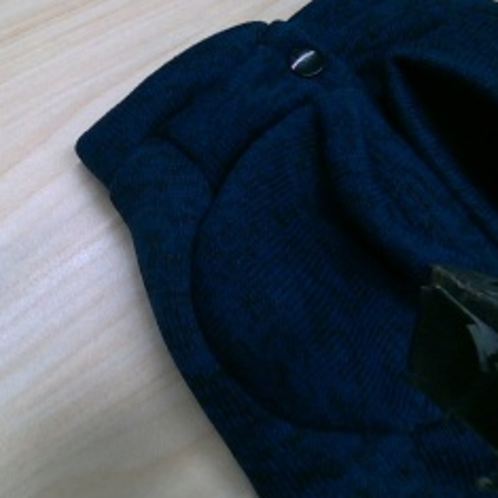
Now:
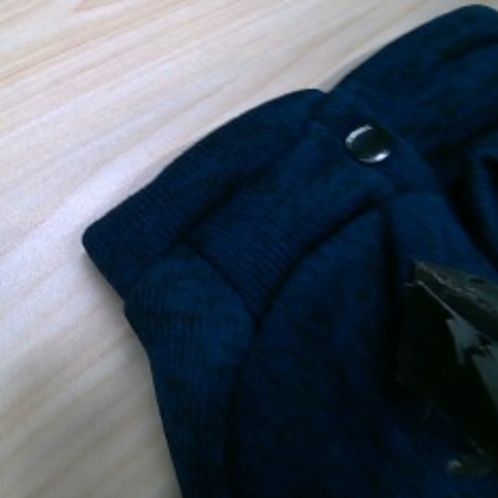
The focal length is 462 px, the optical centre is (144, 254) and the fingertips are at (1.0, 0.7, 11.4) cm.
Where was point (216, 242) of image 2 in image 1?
[178, 128]
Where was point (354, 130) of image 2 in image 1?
[298, 56]
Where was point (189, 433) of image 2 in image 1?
[160, 269]
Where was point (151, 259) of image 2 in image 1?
[128, 149]
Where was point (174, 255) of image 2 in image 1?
[146, 143]
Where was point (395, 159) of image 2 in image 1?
[328, 71]
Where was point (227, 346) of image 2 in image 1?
[189, 202]
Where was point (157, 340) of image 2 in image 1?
[135, 207]
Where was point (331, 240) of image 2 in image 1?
[273, 127]
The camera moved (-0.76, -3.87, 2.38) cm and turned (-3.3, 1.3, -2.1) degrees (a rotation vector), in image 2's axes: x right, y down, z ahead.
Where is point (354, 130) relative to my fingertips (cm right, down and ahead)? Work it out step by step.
In image 1: (298, 56)
Lens distortion: small
Corrected for the turn = (298, 56) rotated by (3.3, -1.3, 2.1) degrees = (298, 31)
Parallax in y = 31 − 130 = -99 px
Pixels from centre = 31 − 254 = -223 px
Depth = (focal length × move down − pixels from centre × move ahead) / parallax = (462 × (-3.87) − (-223) × 2.38) / (-99) = (-1787.94 − (-530.74)) / (-99) = -1257.2 / (-99) = 12.7 cm
Right of the camera = (x − centre x) × depth / focal length = (354 − 144) × 12.7 / 462 = 5.8 cm
Down from the camera = (y − centre y) × depth / focal length = (130 − 254) × 12.7 / 462 = -3.4 cm
From the fingertips = (right, down, depth) − fingertips = (5.8, -3.4, 12.7) − (1.0, 0.7, 11.4) = (4.8, -4.1, 1.3) cm
Between the fingers? no
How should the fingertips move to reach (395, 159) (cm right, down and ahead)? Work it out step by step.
In image 1: (328, 71)
Lens distortion: small
Corrected for the turn = (328, 71) rotated by (3.3, -1.3, 2.1) degrees = (327, 48)
Parallax in y = 48 − 159 = -111 px
Pixels from centre = 48 − 254 = -206 px
Depth = (focal length × move down − pixels from centre × move ahead) / parallax = (462 × (-3.87) − (-206) × 2.38) / (-111) = (-1787.94 − (-490.28)) / (-111) = -1297.66 / (-111) = 11.7 cm
Right of the camera = (x − centre x) × depth / focal length = (395 − 144) × 11.7 / 462 = 6.4 cm
Down from the camera = (y − centre y) × depth / focal length = (159 − 254) × 11.7 / 462 = -2.4 cm
From the fingertips = (right, down, depth) − fingertips = (6.4, -2.4, 11.7) − (1.0, 0.7, 11.4) = (5.4, -3.1, 0.3) cm
Between the fingers? no
